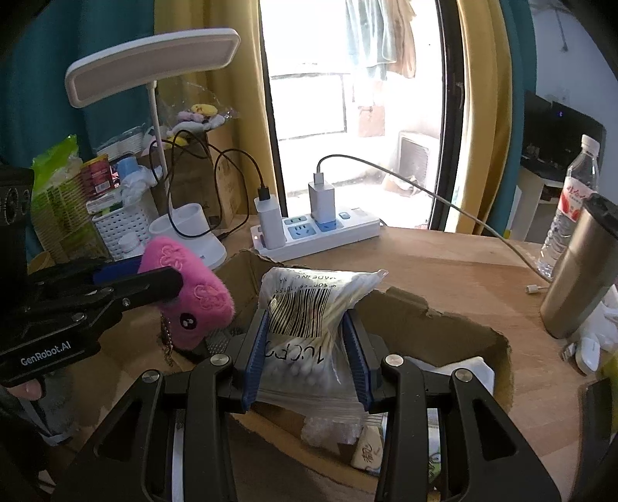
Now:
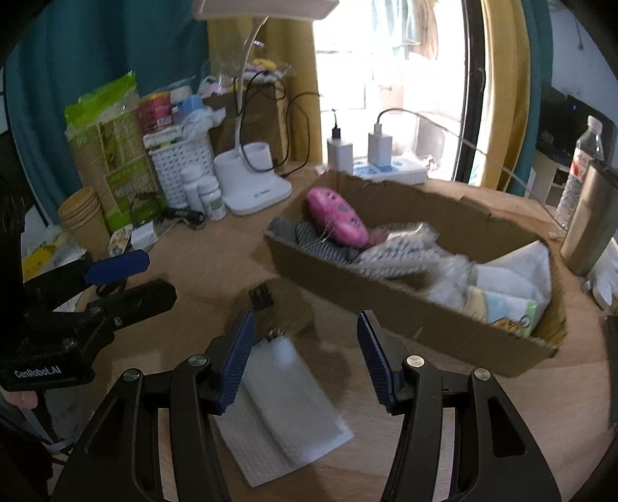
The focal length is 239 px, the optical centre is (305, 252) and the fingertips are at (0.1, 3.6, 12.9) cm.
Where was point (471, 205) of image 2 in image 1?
[403, 299]
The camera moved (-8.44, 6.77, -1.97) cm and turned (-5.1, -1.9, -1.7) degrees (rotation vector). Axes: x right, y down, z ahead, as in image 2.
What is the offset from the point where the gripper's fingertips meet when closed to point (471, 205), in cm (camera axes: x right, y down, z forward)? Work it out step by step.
Match in image 1: (403, 299)
Lens distortion: too large to triangulate
Depth ≈ 18.6 cm
Right of the camera ≈ 16.0 cm
Down from the camera ≈ -4.5 cm
Offset = (right, down, depth) − fingertips = (16.0, -4.5, 18.6) − (0.1, 3.6, 12.9) = (15.9, -8.1, 5.7) cm
Between the fingers? no
